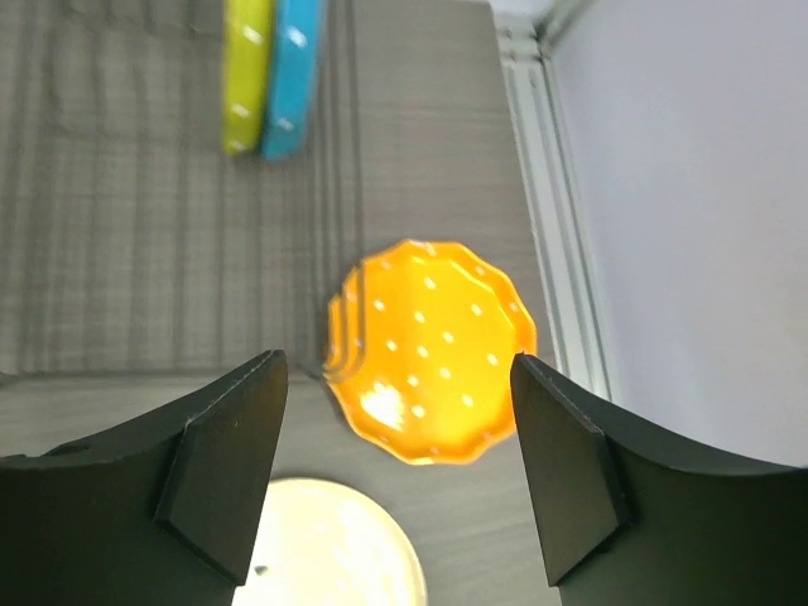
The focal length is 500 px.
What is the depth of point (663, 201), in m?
0.480
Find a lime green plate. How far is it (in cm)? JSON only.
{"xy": [250, 34], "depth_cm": 28.6}
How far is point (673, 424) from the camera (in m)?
0.488
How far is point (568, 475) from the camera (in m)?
0.097
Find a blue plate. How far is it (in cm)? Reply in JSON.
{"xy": [282, 135], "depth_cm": 34.1}
